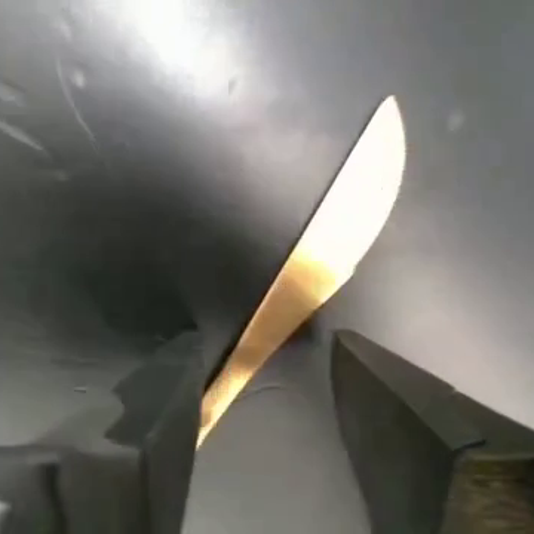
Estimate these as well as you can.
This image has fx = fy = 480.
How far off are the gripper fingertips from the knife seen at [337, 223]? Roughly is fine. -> 3 centimetres
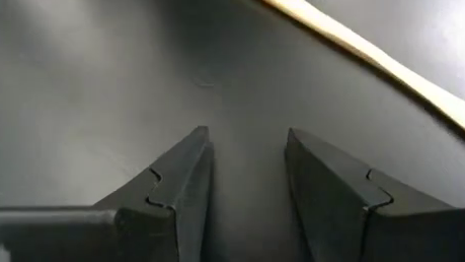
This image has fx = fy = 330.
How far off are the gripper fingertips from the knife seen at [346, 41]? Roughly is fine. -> 5 centimetres
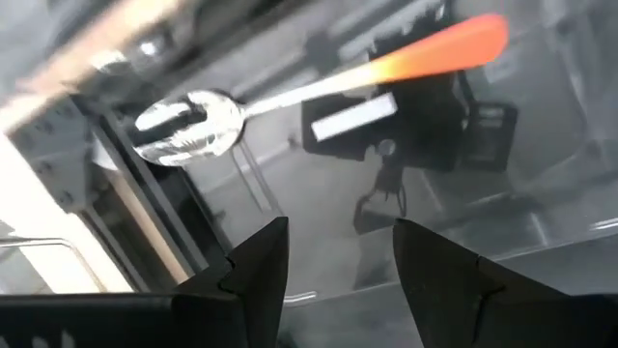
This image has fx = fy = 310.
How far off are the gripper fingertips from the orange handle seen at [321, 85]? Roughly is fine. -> 7 centimetres
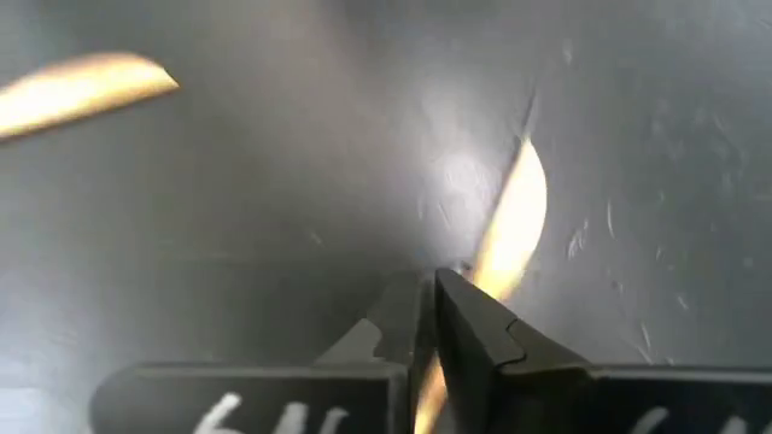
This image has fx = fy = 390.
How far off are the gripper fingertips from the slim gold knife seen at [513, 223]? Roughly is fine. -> 4 centimetres
